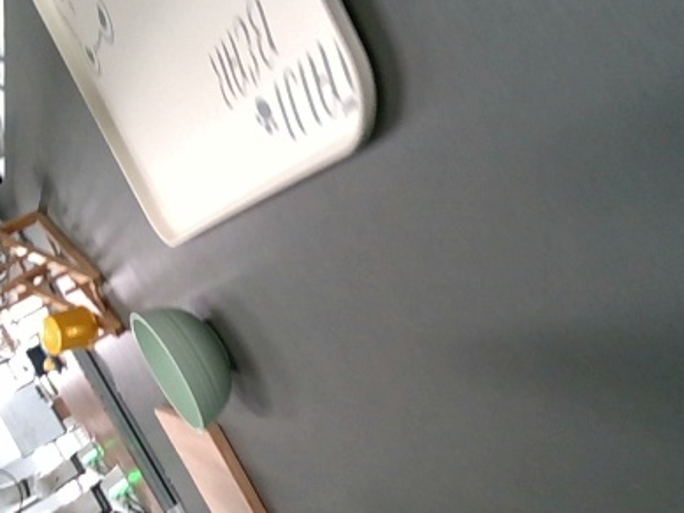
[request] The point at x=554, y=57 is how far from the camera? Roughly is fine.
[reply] 9 in
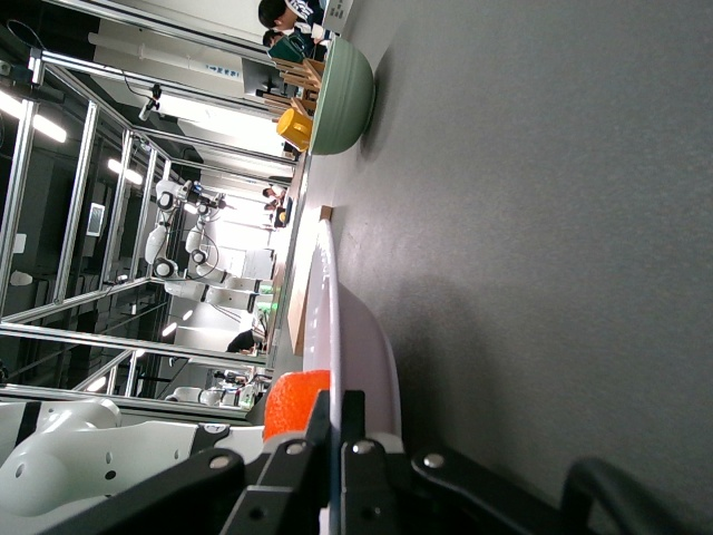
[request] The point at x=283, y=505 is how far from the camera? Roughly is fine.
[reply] 3 in
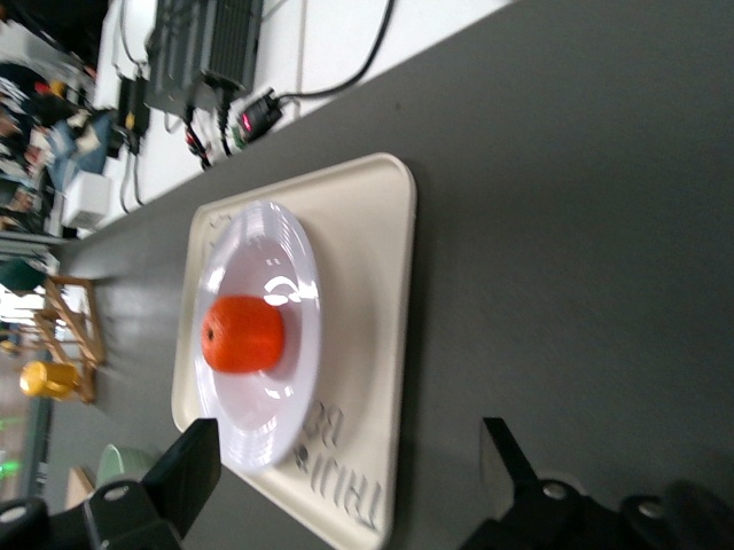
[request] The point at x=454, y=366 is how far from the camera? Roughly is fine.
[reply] 10 in
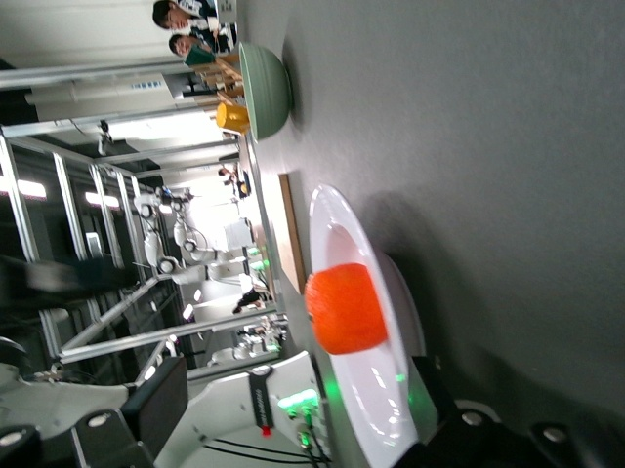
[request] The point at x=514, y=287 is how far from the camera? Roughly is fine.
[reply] 6 in
